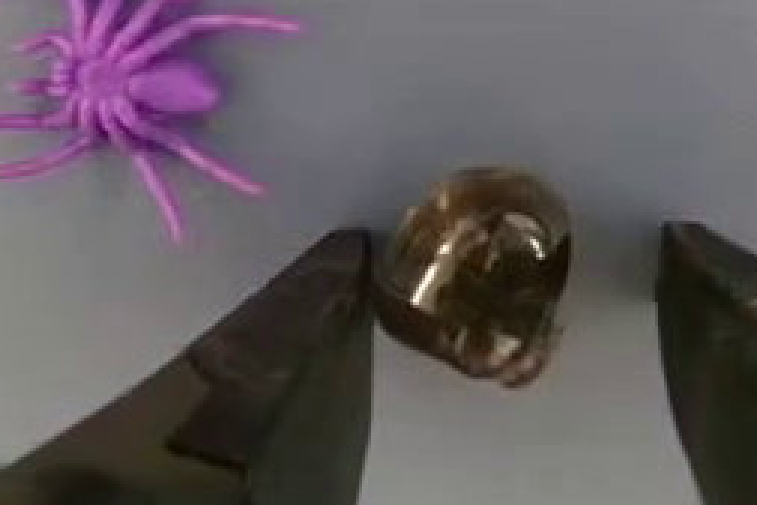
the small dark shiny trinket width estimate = 1.8 centimeters
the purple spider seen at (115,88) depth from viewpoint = 9.7 centimeters
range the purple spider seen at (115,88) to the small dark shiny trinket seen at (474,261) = 4.0 centimeters
